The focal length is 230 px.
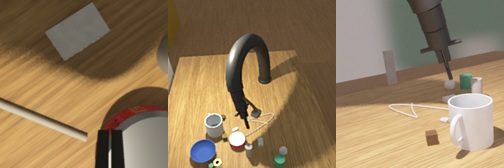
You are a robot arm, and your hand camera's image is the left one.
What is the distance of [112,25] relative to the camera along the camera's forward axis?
0.19 meters

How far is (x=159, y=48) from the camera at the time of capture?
189mm

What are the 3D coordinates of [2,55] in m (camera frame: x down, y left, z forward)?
(-0.022, 0.064, 0.186)

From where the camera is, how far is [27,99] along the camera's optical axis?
189 millimetres

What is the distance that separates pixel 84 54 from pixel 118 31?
3.5 cm

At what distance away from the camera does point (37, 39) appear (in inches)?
7.36

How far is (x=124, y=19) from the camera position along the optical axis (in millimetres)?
190

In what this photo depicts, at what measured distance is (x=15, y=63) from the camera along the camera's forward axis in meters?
0.19

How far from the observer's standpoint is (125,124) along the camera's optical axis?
161 mm

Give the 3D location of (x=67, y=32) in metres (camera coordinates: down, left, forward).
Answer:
(-0.039, 0.012, 0.174)

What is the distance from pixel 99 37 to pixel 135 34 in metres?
0.04

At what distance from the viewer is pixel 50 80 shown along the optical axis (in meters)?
0.19

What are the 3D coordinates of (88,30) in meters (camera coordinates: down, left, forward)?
(-0.041, -0.003, 0.175)

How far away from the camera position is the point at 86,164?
0.638 feet
